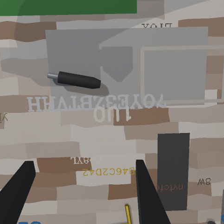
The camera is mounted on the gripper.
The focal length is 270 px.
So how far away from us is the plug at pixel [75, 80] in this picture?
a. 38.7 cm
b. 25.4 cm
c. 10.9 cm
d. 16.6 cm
b
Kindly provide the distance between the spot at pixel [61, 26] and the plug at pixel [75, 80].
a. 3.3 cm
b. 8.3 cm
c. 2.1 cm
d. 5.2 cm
d
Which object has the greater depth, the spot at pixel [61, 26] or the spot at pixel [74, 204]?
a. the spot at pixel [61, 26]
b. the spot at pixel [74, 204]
b
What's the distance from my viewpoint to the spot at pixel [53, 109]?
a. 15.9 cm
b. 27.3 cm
b
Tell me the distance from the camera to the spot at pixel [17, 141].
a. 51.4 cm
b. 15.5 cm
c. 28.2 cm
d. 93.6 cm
c
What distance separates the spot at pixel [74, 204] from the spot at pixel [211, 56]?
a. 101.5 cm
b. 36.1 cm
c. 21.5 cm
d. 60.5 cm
c
